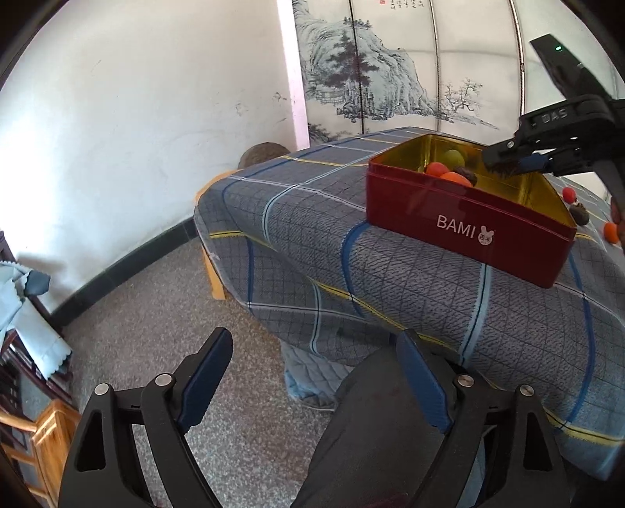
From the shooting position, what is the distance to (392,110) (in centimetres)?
113.7

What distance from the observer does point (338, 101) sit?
52.37 inches

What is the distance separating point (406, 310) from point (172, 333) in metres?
1.043

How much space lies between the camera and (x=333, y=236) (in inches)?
7.38

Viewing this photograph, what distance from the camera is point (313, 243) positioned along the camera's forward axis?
0.663 feet

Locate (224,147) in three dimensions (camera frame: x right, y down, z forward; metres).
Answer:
(-0.585, -0.776, 1.378)

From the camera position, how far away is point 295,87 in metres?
1.451

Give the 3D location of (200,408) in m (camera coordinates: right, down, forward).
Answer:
(-0.040, 0.052, 0.068)

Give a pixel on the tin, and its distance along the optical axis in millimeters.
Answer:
[461, 222], 142 millimeters

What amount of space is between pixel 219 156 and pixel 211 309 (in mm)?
1005

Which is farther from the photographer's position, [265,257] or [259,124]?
[259,124]

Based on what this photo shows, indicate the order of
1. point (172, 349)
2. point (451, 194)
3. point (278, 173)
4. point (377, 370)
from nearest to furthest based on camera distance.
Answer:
point (451, 194), point (377, 370), point (278, 173), point (172, 349)

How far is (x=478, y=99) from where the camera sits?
0.704m

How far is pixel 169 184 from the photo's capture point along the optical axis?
123.1 cm

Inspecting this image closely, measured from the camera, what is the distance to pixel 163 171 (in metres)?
1.165

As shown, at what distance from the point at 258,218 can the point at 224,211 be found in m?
0.097

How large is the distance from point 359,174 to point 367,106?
130.7 cm

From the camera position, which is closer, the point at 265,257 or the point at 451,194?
the point at 451,194
